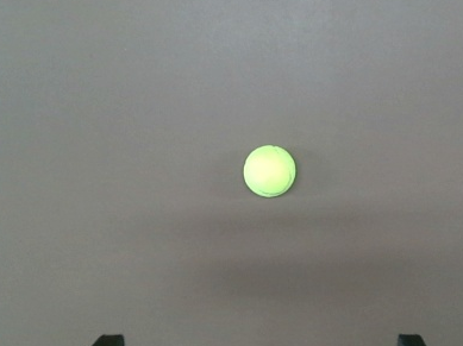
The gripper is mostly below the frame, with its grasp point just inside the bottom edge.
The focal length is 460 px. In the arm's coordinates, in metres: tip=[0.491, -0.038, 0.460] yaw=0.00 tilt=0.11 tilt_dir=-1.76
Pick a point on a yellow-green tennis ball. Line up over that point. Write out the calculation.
Yellow-green tennis ball: at (270, 165)
Where the gripper would land: (290, 148)
Offset right in the picture ≈ -0.024 m
Offset up in the picture ≈ -0.014 m
Picture right, in the arm's axes = (cos(yaw), sin(yaw)) = (cos(0.00), sin(0.00)) = (1.000, 0.000)
Picture up, in the arm's axes = (-sin(yaw), cos(yaw)) = (0.000, 1.000)
Move = offset right · picture right + offset up · picture up = -0.024 · (1.000, 0.000) + (-0.014) · (0.000, 1.000) = (-0.024, -0.014) m
Goal = tip + move = (0.491, -0.038) + (-0.024, -0.014) = (0.467, -0.052) m
Length of the move = √((-0.024)² + (-0.014)²) = 0.028 m
Lined up to begin with (within 0.02 m)? 0.028 ≥ 0.02, so no
